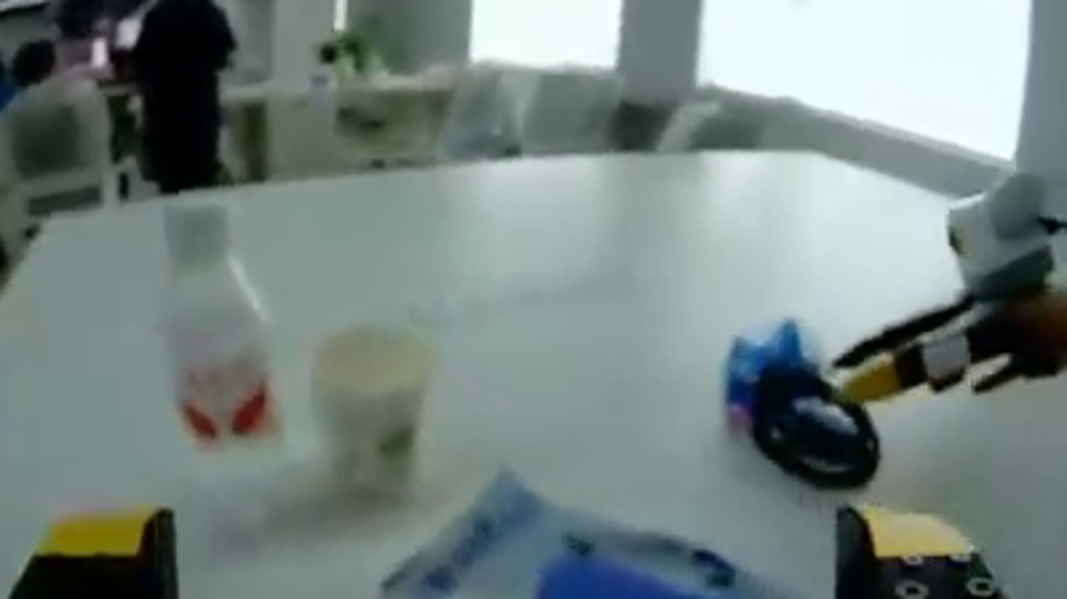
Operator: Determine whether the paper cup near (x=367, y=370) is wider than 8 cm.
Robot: Nope.
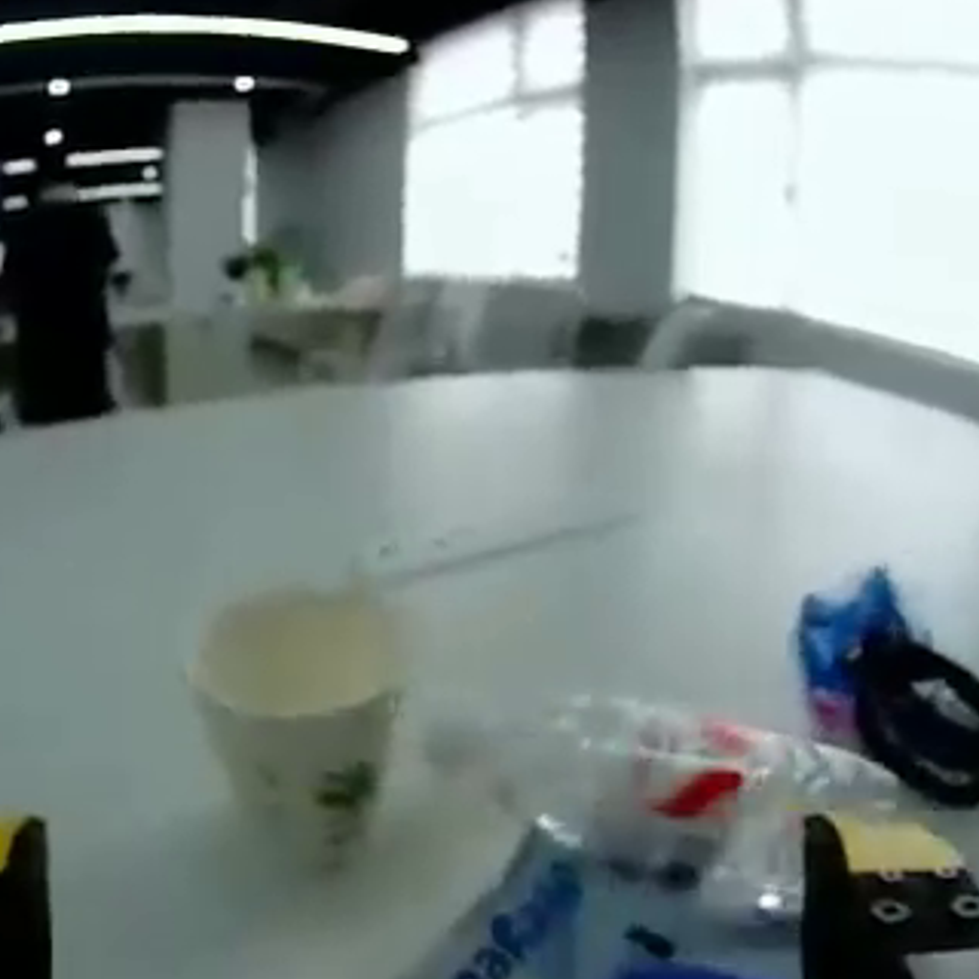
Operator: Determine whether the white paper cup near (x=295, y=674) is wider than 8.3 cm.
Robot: Nope.
